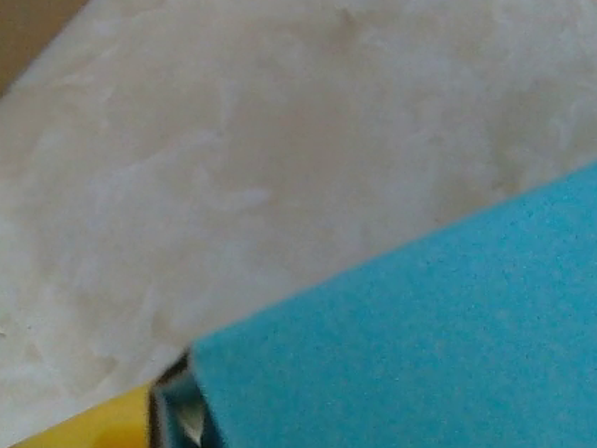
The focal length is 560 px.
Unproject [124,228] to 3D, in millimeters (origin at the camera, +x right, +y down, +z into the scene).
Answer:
(-53, 2, 166)

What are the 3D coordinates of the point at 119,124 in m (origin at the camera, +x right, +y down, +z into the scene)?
(-0.059, -0.033, 0.179)

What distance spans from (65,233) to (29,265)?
0.01 metres

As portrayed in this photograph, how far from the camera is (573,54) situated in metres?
0.23

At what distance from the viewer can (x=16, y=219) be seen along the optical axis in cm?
16.0

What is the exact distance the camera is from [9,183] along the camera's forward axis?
16.4 centimetres

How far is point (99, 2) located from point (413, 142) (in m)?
0.12

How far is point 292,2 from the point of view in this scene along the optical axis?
8.40 inches

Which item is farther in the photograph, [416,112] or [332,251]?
[416,112]

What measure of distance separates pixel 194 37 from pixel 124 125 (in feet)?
0.15

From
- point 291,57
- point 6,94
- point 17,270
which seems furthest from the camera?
point 291,57

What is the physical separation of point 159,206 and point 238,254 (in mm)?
29

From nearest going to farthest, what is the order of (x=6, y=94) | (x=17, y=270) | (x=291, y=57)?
(x=17, y=270), (x=6, y=94), (x=291, y=57)

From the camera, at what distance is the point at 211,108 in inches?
7.41

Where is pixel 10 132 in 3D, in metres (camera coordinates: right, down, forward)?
(-0.093, -0.030, 0.170)

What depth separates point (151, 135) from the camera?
0.18m

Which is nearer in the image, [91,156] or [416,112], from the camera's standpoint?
[91,156]

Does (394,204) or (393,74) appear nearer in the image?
(394,204)

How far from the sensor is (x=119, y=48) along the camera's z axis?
0.19 metres

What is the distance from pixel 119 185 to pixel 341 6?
113 millimetres

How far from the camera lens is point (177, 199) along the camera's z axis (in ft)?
0.57

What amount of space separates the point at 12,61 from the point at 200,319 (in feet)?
0.34

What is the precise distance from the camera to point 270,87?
19.6cm
